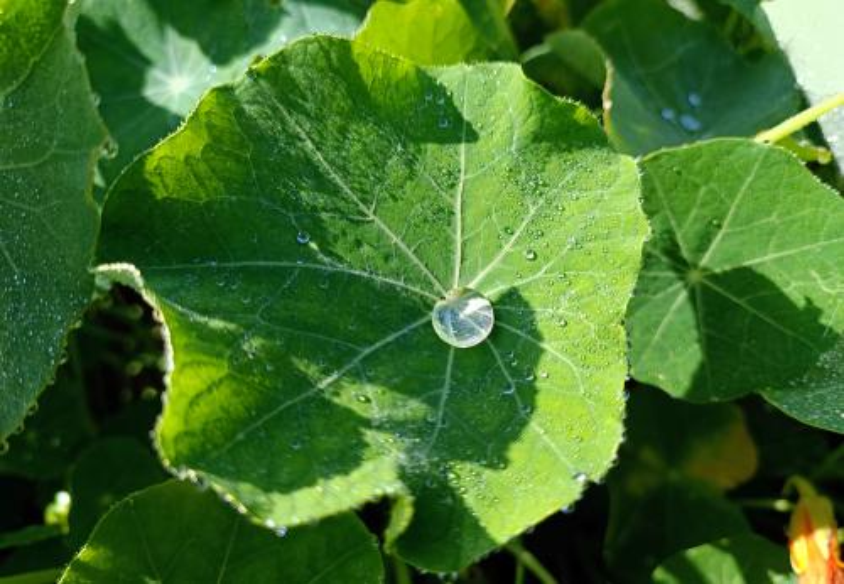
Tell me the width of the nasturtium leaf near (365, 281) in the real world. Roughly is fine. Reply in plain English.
Best guess: 70 mm.
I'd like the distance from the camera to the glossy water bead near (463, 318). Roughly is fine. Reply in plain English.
That's 223 mm.
